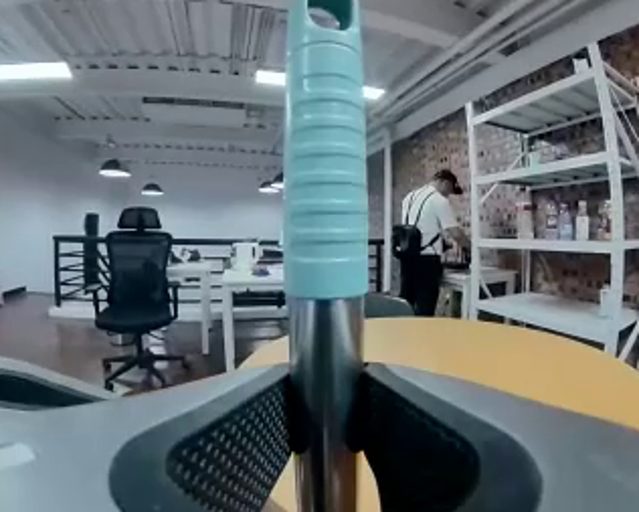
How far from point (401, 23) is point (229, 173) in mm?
4153

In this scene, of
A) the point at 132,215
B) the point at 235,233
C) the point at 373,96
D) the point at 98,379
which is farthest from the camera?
the point at 235,233

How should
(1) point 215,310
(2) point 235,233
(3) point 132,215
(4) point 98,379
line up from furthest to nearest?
1. (2) point 235,233
2. (1) point 215,310
3. (3) point 132,215
4. (4) point 98,379

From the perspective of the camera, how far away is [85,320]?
3.181 metres

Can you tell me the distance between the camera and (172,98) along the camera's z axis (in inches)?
135.41

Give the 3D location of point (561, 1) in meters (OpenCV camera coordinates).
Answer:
(1.592, -1.632, 1.242)

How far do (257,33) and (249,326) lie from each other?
3221mm

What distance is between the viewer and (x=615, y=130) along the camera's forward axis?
38.60 inches

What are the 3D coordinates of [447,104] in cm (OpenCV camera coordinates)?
(144.3, -168.4, 298.7)

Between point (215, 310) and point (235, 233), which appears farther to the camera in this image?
point (235, 233)

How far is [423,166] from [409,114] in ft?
2.796

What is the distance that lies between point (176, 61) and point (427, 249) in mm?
3425

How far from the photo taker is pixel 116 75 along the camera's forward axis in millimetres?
2933

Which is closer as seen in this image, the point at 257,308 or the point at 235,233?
the point at 257,308

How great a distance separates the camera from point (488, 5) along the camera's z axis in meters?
1.901

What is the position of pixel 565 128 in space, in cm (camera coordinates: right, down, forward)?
(181.4, -89.7, 173.3)

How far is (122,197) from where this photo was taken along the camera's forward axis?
498.3cm

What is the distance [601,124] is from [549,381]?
1.979 metres

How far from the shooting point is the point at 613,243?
1053 millimetres

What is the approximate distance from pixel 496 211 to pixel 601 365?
2185 millimetres

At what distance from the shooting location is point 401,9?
5.968ft

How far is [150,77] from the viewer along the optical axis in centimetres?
304.2
